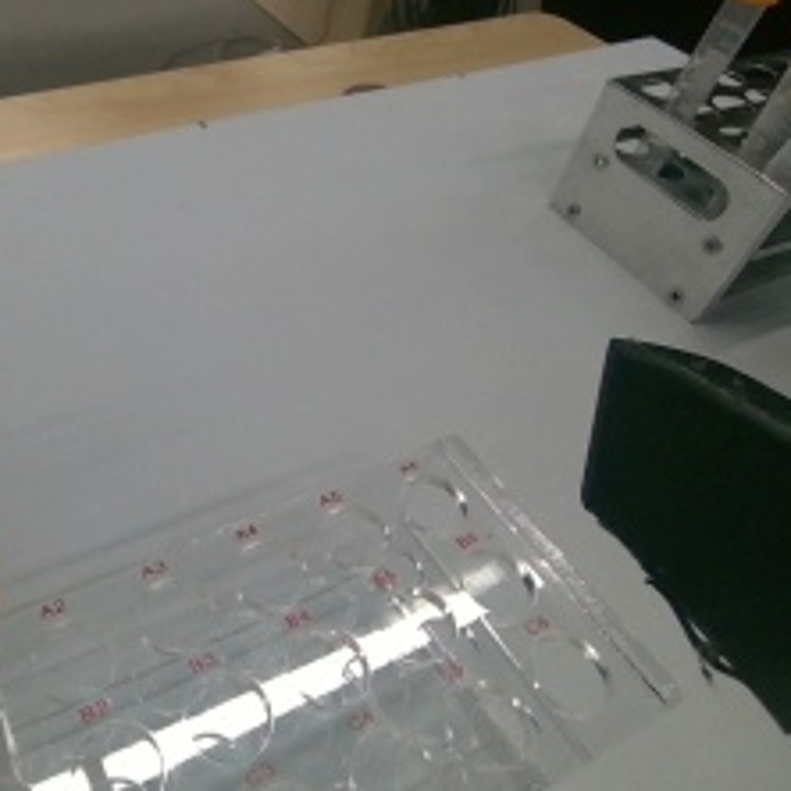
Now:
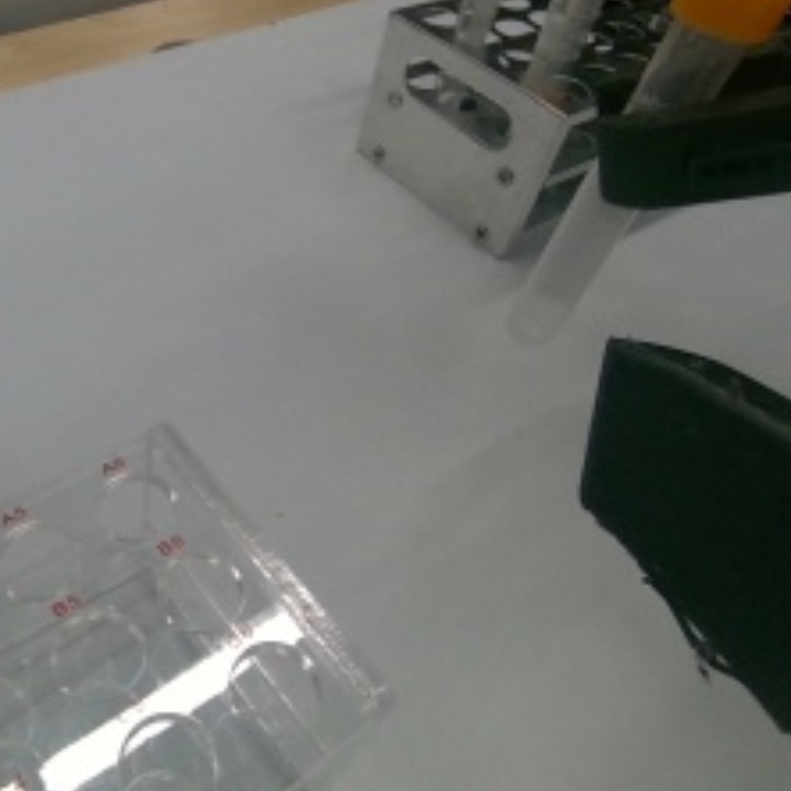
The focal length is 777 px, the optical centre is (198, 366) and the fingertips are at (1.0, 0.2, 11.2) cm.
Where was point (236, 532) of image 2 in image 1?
[526, 532]
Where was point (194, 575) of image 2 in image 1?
[475, 570]
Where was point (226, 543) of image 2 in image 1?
[510, 543]
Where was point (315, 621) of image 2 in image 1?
[599, 617]
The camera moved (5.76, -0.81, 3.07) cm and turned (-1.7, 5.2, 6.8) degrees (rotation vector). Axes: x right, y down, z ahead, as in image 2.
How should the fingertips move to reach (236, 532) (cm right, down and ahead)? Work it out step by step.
In image 1: (526, 532)
Lens distortion: small
Without the rotation = (526, 532) rotated by (1.7, -5.2, -6.8) degrees = (460, 469)
Disparity in x = 460 − 236 = 224 px
Pixels from centre = 460 − 198 = 262 px
Depth = (focal length × move right − pixels from centre × move ahead) / disparity = (777 × 5.76 − 262 × 3.07) / 224 = (4475.52 − 804.34) / 224 = 3671.18 / 224 = 16.4 cm
Right of the camera = (x − centre x) × depth / focal length = (236 − 198) × 16.4 / 777 = 0.8 cm
Down from the camera = (y − centre y) × depth / focal length = (532 − 366) × 16.4 / 777 = 3.5 cm
From the fingertips = (right, down, depth) − fingertips = (0.8, 3.5, 16.4) − (1.0, 0.2, 11.2) = (-0.2, 3.3, 5.2) cm
Is that point where the fingertips would close? no
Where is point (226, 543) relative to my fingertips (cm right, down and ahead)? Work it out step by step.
In image 1: (510, 543)
Lens distortion: small
Without the rotation = (510, 543) rotated by (1.7, -5.2, -6.8) degrees = (446, 481)
Disparity in x = 446 − 226 = 220 px
Pixels from centre = 446 − 198 = 248 px
Depth = (focal length × move right − pixels from centre × move ahead) / disparity = (777 × 5.76 − 248 × 3.07) / 220 = (4475.52 − 761.36) / 220 = 3714.16 / 220 = 16.9 cm
Right of the camera = (x − centre x) × depth / focal length = (226 − 198) × 16.9 / 777 = 0.6 cm
Down from the camera = (y − centre y) × depth / focal length = (543 − 366) × 16.9 / 777 = 3.8 cm
From the fingertips = (right, down, depth) − fingertips = (0.6, 3.8, 16.9) − (1.0, 0.2, 11.2) = (-0.4, 3.6, 5.7) cm
Is that point where the fingertips would close? no
